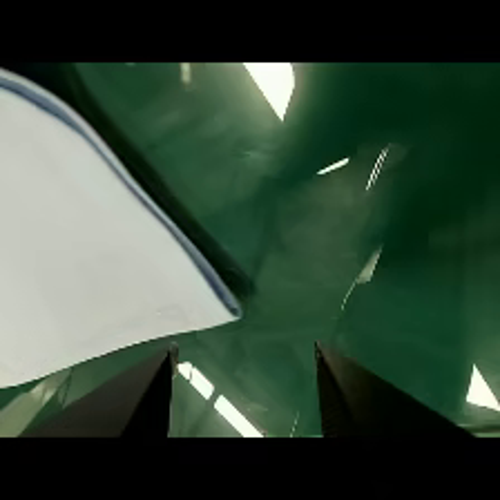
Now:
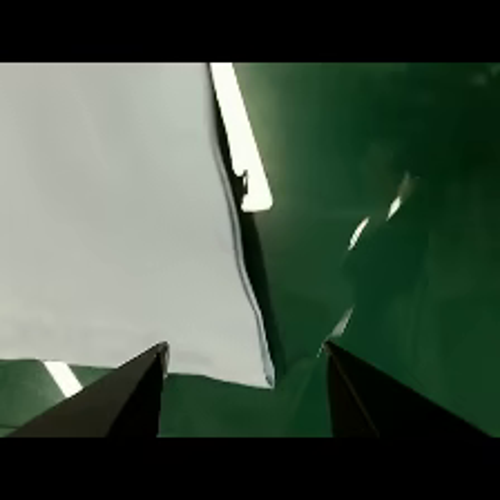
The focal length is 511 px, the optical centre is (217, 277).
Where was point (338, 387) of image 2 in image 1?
on the gripper
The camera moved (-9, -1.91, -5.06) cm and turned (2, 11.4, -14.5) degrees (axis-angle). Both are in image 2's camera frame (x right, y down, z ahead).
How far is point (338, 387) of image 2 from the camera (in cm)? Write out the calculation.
Same point in image 1: it moves with the camera, so can't triangulate
Depth ≈ 14.6 cm
